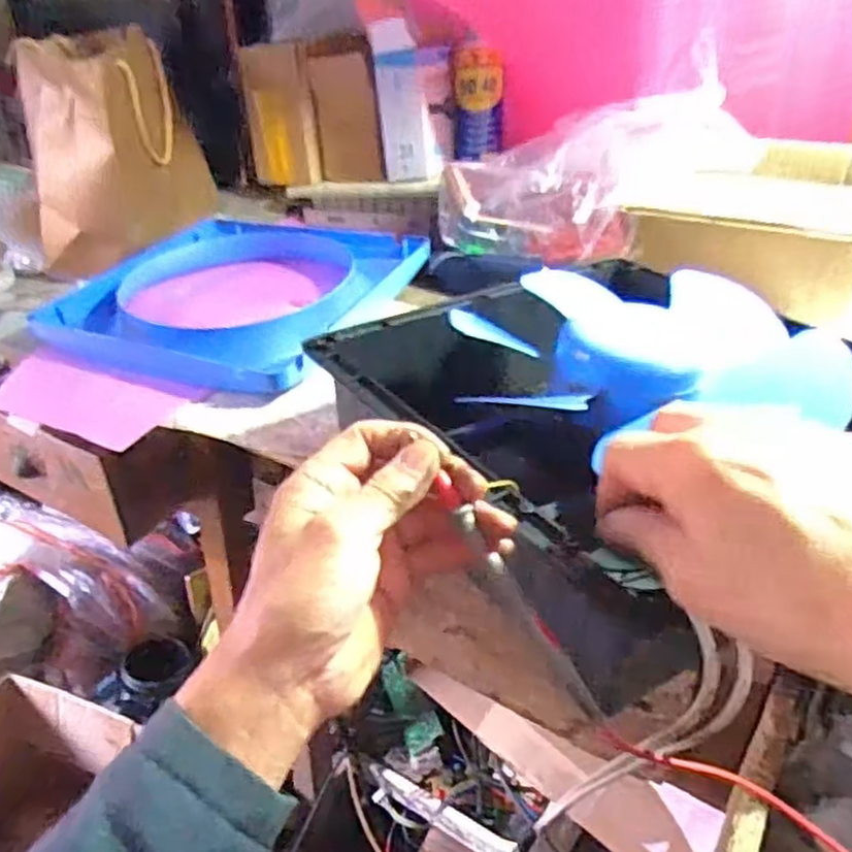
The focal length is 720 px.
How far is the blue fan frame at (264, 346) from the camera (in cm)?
83.4
